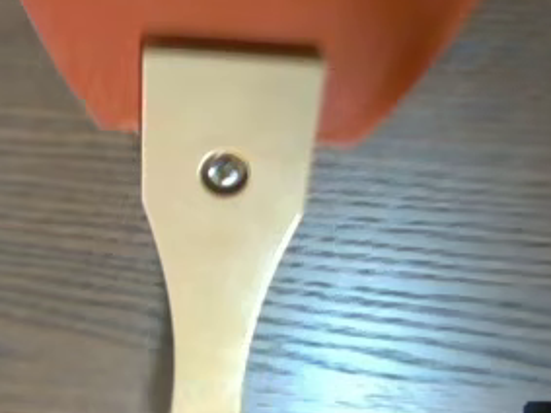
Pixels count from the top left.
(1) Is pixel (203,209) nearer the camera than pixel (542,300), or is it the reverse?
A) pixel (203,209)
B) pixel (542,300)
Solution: A) pixel (203,209)
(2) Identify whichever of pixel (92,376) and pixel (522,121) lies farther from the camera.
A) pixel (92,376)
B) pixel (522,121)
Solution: A) pixel (92,376)
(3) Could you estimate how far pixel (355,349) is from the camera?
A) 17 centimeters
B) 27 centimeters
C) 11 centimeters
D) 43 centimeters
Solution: A) 17 centimeters
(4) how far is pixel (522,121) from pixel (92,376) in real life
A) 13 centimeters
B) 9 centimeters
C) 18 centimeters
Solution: A) 13 centimeters
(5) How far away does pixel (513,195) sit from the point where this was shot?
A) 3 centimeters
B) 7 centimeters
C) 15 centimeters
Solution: C) 15 centimeters
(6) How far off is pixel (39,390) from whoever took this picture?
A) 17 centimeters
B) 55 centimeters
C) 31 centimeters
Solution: A) 17 centimeters
